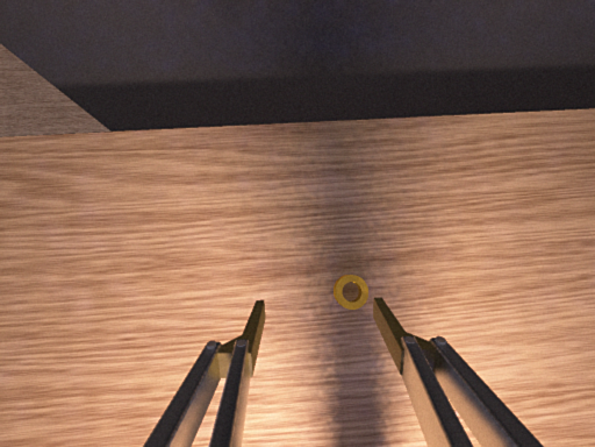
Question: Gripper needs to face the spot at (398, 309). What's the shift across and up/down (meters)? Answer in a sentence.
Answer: You'd go 0.151 m to the right and 0.146 m down.

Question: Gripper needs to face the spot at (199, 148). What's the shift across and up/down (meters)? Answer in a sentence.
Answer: You'd go 0.197 m to the left and 0.116 m up.

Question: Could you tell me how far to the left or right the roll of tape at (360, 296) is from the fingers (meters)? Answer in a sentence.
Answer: It comes to 0.085 m to the right.

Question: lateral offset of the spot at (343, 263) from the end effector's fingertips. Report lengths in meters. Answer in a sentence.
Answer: It's 0.062 m to the right.

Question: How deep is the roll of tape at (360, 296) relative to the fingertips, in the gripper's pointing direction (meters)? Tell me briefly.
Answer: 0.224 m or so.

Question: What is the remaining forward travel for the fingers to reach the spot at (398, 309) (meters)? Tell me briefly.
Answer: Close to 0.234 m.

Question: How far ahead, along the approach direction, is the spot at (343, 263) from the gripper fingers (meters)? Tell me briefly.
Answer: 0.261 m or so.

